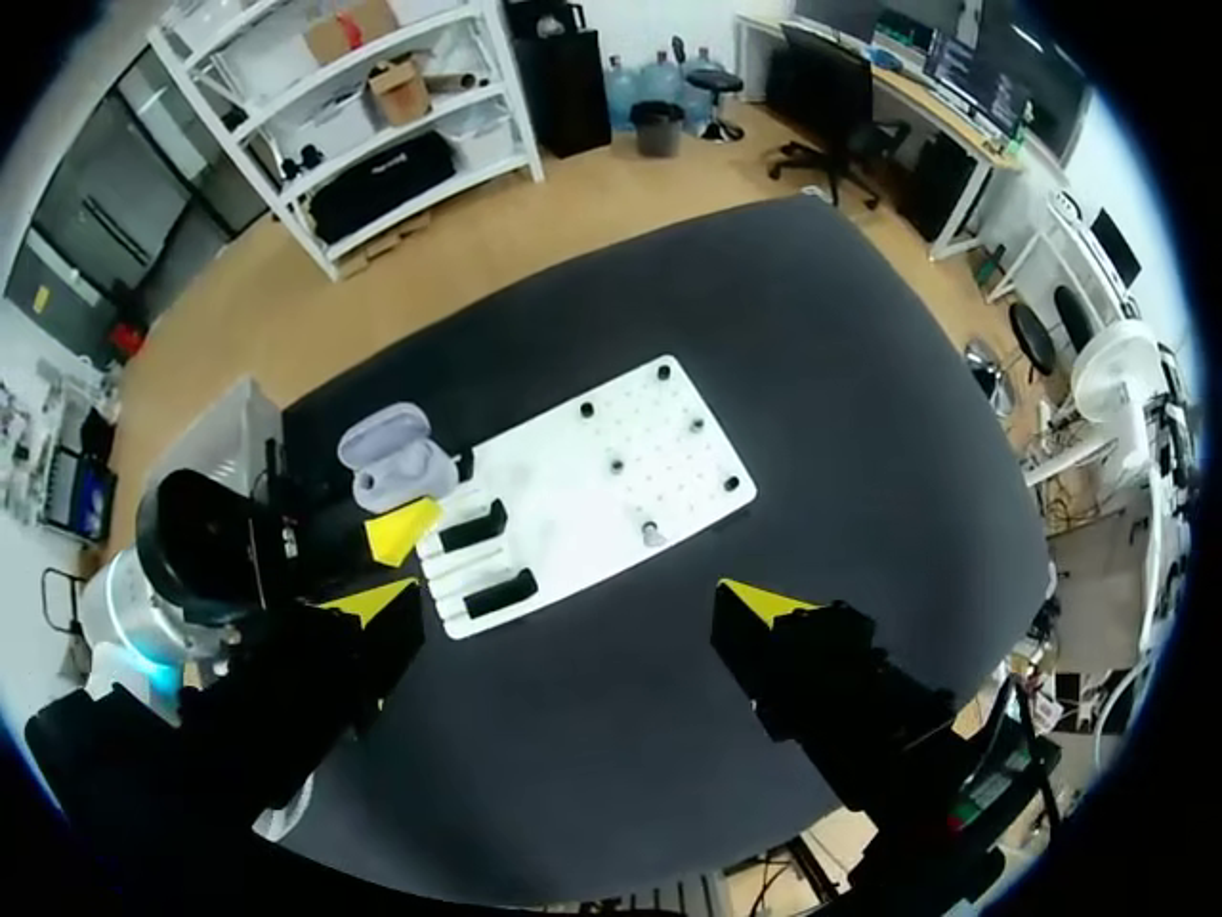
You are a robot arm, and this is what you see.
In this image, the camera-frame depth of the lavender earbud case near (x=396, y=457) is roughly 17.8 cm.
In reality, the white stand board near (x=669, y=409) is 15.9 cm wide.
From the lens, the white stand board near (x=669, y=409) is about 36.2 cm away.
